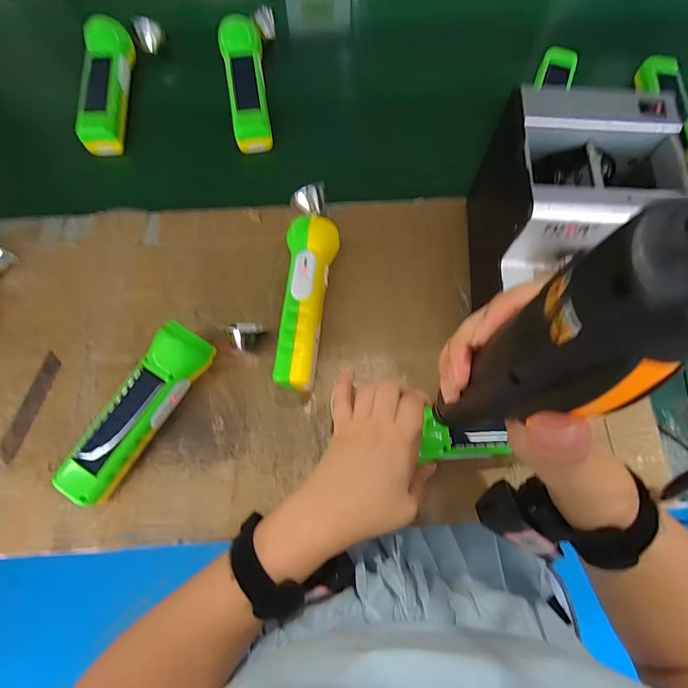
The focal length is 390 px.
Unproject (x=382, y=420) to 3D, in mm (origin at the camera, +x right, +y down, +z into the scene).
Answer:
(31, 60, 305)

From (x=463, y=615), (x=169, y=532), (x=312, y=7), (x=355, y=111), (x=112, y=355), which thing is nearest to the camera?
(x=463, y=615)

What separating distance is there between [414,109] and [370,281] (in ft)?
2.606

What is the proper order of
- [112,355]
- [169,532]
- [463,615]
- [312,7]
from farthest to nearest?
[312,7], [112,355], [169,532], [463,615]

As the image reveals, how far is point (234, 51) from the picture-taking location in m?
0.484

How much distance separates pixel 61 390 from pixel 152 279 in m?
0.136

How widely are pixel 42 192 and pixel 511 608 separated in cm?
98.3

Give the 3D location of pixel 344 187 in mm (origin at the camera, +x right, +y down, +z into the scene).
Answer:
(0, -433, 1076)

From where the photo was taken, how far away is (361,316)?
40.0 cm

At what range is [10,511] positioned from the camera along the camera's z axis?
34.2cm

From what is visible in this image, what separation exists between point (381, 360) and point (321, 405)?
0.074m

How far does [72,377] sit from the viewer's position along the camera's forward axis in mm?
381

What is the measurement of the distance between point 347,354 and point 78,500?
254 mm

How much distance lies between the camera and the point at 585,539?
0.238 metres

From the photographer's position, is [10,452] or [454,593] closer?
[454,593]

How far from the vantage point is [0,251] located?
415mm

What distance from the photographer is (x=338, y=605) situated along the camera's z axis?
29.4 cm

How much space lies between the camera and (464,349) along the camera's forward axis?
0.190 metres

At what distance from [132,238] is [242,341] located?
18.5 cm

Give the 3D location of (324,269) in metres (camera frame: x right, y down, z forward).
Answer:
(-0.019, -0.073, 0.381)

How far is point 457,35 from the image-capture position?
2.871 ft

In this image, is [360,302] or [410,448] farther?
[360,302]

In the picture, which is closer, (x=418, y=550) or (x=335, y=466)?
(x=335, y=466)
